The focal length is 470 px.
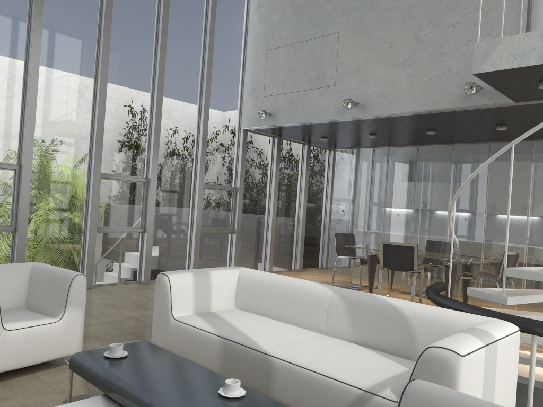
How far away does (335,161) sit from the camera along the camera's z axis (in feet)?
34.4

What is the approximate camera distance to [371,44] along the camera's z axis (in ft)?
22.1

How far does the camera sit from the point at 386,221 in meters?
9.52

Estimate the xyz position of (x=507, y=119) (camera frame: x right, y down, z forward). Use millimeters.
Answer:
(3157, -1123, 6284)

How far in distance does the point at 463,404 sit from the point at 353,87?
586cm

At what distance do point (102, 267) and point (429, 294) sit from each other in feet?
15.5

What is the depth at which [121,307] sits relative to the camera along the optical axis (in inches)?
220

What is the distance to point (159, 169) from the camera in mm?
7418

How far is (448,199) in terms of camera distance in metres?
8.66

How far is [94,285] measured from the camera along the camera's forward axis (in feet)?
22.0

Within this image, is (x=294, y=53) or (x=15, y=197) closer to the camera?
(x=15, y=197)

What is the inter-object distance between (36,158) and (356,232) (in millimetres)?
6306

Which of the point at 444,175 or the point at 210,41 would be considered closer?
the point at 210,41

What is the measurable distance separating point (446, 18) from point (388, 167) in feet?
12.9

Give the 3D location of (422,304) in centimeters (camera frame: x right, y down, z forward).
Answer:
(103, 69, 321)

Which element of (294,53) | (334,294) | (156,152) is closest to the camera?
(334,294)

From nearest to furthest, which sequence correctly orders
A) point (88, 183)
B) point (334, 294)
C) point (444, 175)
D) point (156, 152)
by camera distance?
point (334, 294) → point (88, 183) → point (156, 152) → point (444, 175)

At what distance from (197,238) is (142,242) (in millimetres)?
984

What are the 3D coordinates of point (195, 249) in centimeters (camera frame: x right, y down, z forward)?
(-126, 78, 786)

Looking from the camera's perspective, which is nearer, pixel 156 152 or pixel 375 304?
pixel 375 304

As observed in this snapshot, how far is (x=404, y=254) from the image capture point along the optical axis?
22.4ft

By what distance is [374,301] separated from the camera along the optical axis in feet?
11.0

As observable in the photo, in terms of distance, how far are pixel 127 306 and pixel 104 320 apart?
74 cm
